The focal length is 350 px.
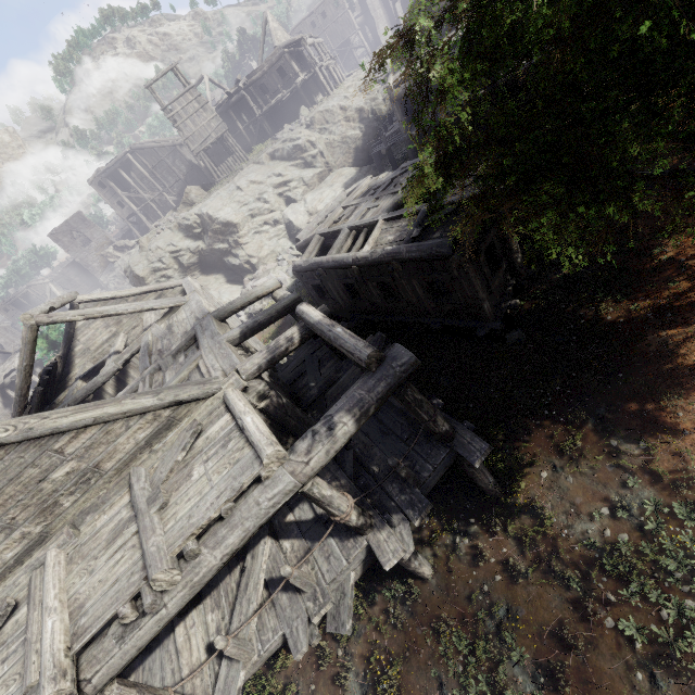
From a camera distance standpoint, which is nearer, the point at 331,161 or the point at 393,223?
the point at 393,223

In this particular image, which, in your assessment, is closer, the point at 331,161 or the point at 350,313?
the point at 350,313

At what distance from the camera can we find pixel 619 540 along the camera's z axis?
6.55 meters

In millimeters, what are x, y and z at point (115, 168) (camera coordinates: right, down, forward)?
(-29502, -22731, 44219)

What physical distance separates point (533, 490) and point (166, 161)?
55.1 meters

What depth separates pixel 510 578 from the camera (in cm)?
716

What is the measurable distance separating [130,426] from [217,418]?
154cm

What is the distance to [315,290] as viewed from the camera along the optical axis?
54.6 feet

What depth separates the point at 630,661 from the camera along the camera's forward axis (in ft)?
18.5

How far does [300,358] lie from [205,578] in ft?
24.8

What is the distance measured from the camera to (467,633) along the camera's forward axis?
6.98 m

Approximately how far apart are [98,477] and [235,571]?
3553 mm

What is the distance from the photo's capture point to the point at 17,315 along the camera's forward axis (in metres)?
71.8

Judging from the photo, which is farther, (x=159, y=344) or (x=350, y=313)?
(x=350, y=313)

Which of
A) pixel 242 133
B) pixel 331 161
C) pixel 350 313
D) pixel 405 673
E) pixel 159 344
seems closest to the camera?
pixel 405 673

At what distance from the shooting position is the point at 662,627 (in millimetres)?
5629

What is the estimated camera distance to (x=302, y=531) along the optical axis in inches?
296

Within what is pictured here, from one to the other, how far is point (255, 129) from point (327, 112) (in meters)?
10.9

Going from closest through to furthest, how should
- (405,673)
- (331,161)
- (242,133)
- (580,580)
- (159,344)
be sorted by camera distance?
(580,580) → (405,673) → (159,344) → (331,161) → (242,133)

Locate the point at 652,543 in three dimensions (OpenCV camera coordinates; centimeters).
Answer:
(556, 358, 634)

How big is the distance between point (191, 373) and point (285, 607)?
567 cm

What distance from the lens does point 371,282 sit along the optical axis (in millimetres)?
13312

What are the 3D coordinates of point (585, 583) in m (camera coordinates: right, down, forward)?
(4.45, 4.41, 6.48)
